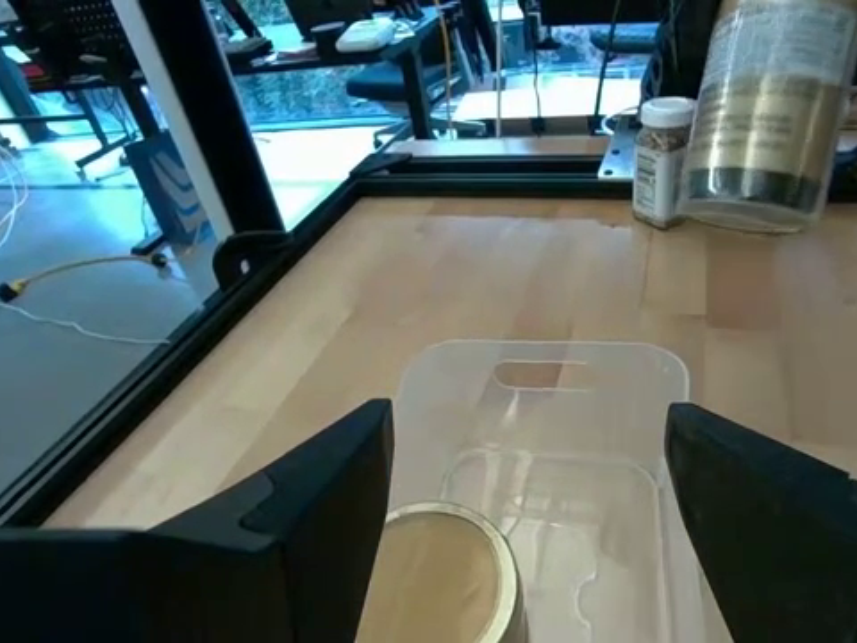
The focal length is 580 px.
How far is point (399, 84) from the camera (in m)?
2.54
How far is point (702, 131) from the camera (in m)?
0.25
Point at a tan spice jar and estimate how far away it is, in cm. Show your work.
Position in the image: (759, 108)
Endpoints: (698, 93), (841, 124)
Apparent size = √((841 - 698)² + (124 - 93)²) = 146 px
Actual size ≈ 5.8 cm
Depth = focal length × actual size / apparent size = 580 × 5.8 / 146 = 23.0 cm
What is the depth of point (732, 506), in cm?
8.2
